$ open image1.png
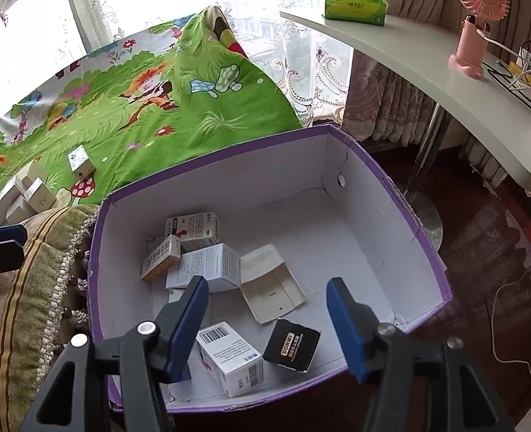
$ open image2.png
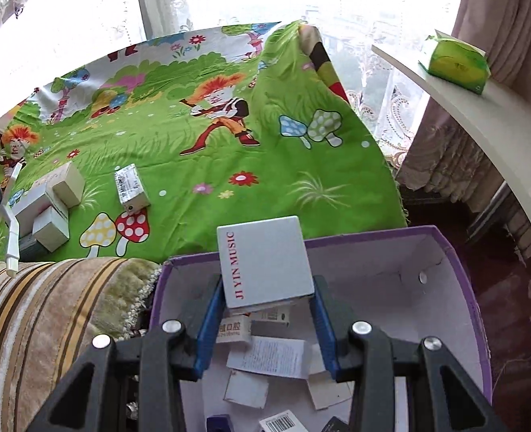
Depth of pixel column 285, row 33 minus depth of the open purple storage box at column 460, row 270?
~21.0 cm
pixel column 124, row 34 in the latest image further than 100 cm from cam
no
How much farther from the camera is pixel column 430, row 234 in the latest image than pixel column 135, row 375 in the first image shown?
18.7 cm
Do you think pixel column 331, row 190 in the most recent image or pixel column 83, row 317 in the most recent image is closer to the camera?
pixel column 83, row 317 in the most recent image
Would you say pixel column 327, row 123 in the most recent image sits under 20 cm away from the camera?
no
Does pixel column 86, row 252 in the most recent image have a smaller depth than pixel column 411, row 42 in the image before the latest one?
yes
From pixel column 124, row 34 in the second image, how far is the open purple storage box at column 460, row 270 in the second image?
~93.8 cm
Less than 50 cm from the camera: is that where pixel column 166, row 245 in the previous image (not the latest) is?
yes
